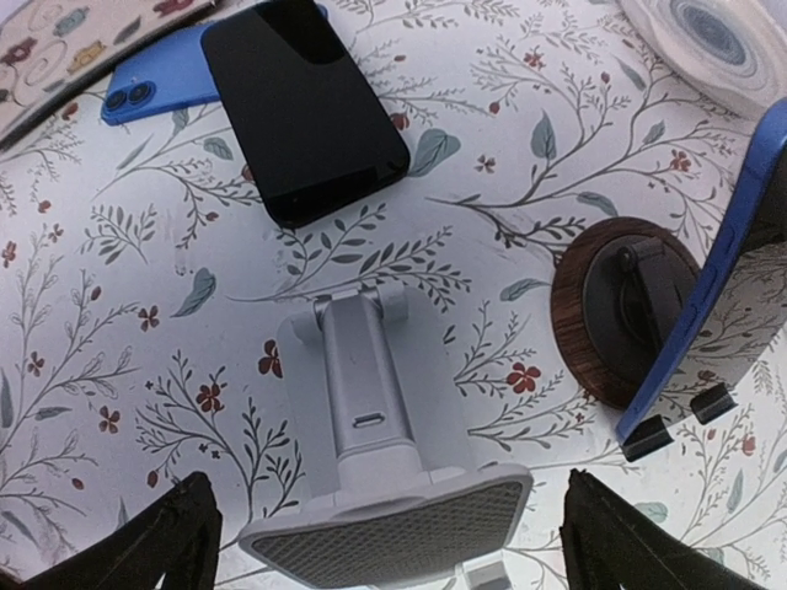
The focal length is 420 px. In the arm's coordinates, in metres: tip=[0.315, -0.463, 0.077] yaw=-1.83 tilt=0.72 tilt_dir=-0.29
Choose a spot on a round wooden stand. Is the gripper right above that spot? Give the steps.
Round wooden stand: pixel (621, 307)
Going straight down, the gripper lands at: (390, 501)
Offset right in the picture ≈ 0.102 m
Offset up in the picture ≈ 0.061 m
Picture right, in the arm's axes = (cos(yaw), sin(yaw)) = (cos(-1.83), sin(-1.83)) = (-0.256, -0.967)
Picture up, in the arm's axes = (-sin(yaw), cos(yaw)) = (0.967, -0.256)
Move = offset right * picture right + offset up * picture up = 0.102 * (-0.256, -0.967) + 0.061 * (0.967, -0.256) = (0.033, -0.114) m
Goal = tip + move = (0.315, -0.463) + (0.033, -0.114) = (0.348, -0.577) m
Distance to move = sqrt(0.033^2 + (-0.114)^2) = 0.119 m
Lined up (within 0.02 m)? 0.119 >= 0.02, so no
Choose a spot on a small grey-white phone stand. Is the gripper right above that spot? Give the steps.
Small grey-white phone stand: pixel (369, 430)
Going straight down, the gripper lands at: (390, 501)
Offset right in the picture ≈ -0.006 m
Offset up in the picture ≈ 0.017 m
Picture right, in the arm's axes = (cos(yaw), sin(yaw)) = (cos(-1.83), sin(-1.83)) = (-0.256, -0.967)
Picture up, in the arm's axes = (-sin(yaw), cos(yaw)) = (0.967, -0.256)
Move = offset right * picture right + offset up * picture up = -0.006 * (-0.256, -0.967) + 0.017 * (0.967, -0.256) = (0.018, 0.001) m
Goal = tip + move = (0.315, -0.463) + (0.018, 0.001) = (0.333, -0.462) m
Distance to move = sqrt(0.018^2 + 0.001^2) = 0.018 m
Lined up (within 0.02 m)? 0.018 < 0.02, so yes
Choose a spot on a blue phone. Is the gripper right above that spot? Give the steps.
Blue phone: pixel (155, 89)
Going straight down, the gripper lands at: (390, 501)
Offset right in the picture ≈ -0.138 m
Offset up in the picture ≈ 0.195 m
Picture right, in the arm's axes = (cos(yaw), sin(yaw)) = (cos(-1.83), sin(-1.83)) = (-0.256, -0.967)
Picture up, in the arm's axes = (-sin(yaw), cos(yaw)) = (0.967, -0.256)
Move = offset right * picture right + offset up * picture up = -0.138 * (-0.256, -0.967) + 0.195 * (0.967, -0.256) = (0.224, 0.084) m
Goal = tip + move = (0.315, -0.463) + (0.224, 0.084) = (0.539, -0.379) m
Distance to move = sqrt(0.224^2 + 0.084^2) = 0.239 m
Lined up (within 0.02 m)? 0.239 >= 0.02, so no
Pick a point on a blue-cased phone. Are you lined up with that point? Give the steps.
Blue-cased phone: pixel (737, 284)
Going straight down, the gripper lands at: (390, 501)
Offset right in the picture ≈ 0.084 m
Offset up in the picture ≈ 0.046 m
Picture right, in the arm's axes = (cos(yaw), sin(yaw)) = (cos(-1.83), sin(-1.83)) = (-0.256, -0.967)
Picture up, in the arm's axes = (-sin(yaw), cos(yaw)) = (0.967, -0.256)
Move = offset right * picture right + offset up * picture up = 0.084 * (-0.256, -0.967) + 0.046 * (0.967, -0.256) = (0.023, -0.093) m
Goal = tip + move = (0.315, -0.463) + (0.023, -0.093) = (0.338, -0.556) m
Distance to move = sqrt(0.023^2 + (-0.093)^2) = 0.096 m
Lined up (within 0.02 m)? 0.096 >= 0.02, so no
